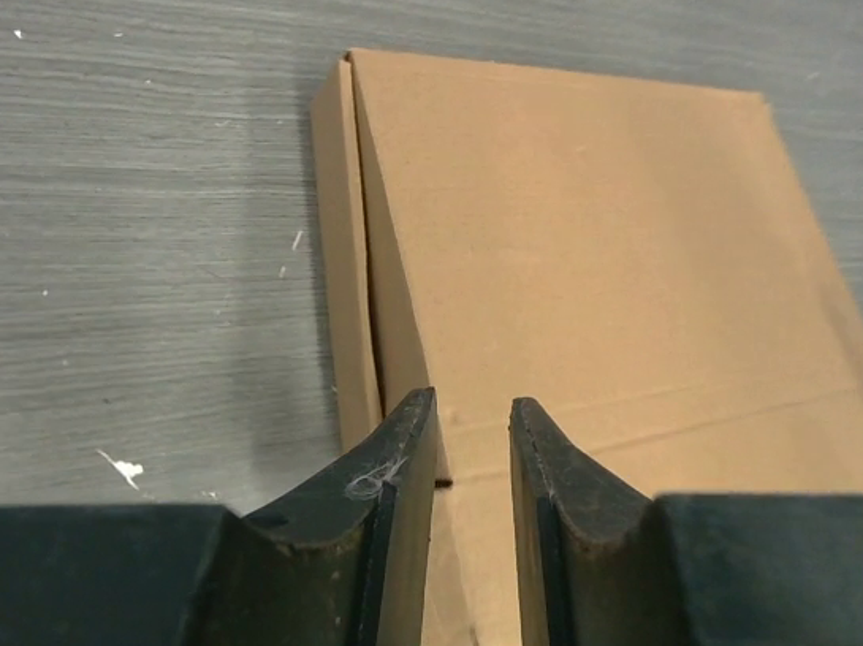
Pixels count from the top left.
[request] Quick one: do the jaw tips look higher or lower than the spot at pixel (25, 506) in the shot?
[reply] higher
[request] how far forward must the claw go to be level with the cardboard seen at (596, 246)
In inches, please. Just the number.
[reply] 4.6
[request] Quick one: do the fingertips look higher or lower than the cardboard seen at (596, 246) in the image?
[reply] lower
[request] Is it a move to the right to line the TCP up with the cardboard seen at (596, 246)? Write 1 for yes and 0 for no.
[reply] 1
